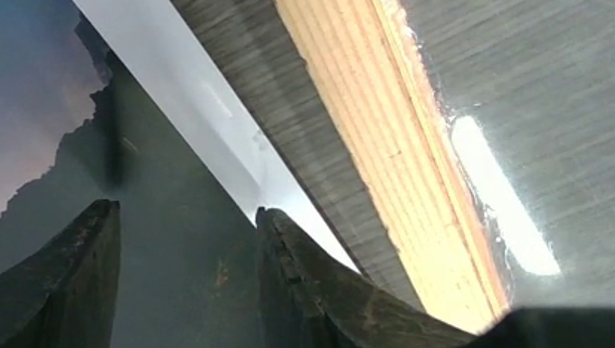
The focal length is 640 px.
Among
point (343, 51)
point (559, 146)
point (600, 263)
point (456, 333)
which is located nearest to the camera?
point (456, 333)

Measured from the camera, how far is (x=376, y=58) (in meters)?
0.137

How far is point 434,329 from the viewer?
0.082 metres

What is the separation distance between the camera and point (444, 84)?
148mm

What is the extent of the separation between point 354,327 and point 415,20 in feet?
0.257

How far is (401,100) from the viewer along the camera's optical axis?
0.474ft

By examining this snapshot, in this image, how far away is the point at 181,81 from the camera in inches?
5.38

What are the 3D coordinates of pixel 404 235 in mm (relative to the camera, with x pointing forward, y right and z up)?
(167, 23, -15)

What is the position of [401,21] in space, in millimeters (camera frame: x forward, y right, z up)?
(135, 19, 31)

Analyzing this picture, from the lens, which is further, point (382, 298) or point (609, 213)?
point (609, 213)

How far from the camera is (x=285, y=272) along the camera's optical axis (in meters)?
0.102

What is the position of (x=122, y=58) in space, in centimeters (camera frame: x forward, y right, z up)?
(13.1, -3.9, 2.4)

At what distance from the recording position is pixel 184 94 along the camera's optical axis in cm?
13.9

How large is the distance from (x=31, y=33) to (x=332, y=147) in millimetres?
74

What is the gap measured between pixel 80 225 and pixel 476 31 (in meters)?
0.091

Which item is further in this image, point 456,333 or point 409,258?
point 409,258

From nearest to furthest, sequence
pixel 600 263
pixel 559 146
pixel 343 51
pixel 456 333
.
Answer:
pixel 456 333 < pixel 343 51 < pixel 559 146 < pixel 600 263

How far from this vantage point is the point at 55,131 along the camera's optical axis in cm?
14.1

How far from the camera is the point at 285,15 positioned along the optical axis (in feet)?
0.426

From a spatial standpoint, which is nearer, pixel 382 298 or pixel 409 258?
pixel 382 298

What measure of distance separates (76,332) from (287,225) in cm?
4.9

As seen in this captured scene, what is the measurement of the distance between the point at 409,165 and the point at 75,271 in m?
0.086

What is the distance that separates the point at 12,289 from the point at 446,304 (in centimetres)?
12.5
